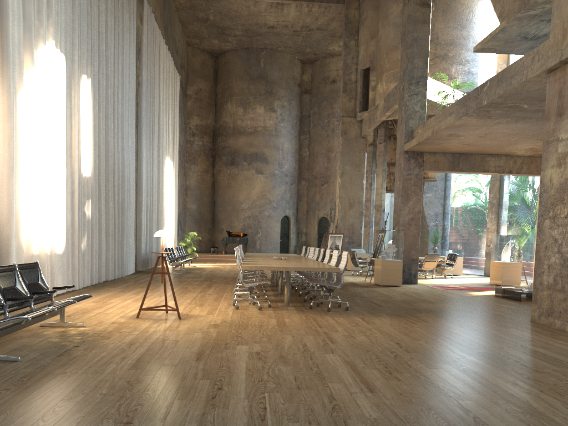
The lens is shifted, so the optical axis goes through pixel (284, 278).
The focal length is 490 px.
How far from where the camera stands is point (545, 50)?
773cm

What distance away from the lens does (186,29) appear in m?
24.3

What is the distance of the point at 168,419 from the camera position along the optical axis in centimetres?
318

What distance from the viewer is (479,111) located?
9714 millimetres

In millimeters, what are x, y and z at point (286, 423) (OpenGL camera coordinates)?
(16, -939, -3167)

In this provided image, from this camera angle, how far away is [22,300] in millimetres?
5032

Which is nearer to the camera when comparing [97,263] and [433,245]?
[97,263]

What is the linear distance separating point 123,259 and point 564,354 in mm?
10864

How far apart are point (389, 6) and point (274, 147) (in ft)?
35.2

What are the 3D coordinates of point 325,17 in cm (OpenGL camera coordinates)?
(195, 1214, -2264)

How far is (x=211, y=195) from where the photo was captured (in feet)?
93.5

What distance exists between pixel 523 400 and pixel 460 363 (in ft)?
3.68

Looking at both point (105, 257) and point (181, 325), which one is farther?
point (105, 257)

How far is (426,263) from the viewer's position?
16522 mm

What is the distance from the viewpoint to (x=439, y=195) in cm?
2076

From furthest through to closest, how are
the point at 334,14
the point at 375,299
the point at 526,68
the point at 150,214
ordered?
the point at 334,14
the point at 150,214
the point at 375,299
the point at 526,68

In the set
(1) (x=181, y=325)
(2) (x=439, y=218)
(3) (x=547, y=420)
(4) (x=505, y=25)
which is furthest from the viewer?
(2) (x=439, y=218)

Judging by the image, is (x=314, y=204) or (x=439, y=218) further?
(x=314, y=204)

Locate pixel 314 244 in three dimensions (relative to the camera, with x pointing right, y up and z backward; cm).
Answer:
(178, 204, -2870)

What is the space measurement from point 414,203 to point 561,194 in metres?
7.14

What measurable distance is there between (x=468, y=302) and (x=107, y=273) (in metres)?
8.34

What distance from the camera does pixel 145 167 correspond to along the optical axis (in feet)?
51.8

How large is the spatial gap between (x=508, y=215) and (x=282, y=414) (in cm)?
3305
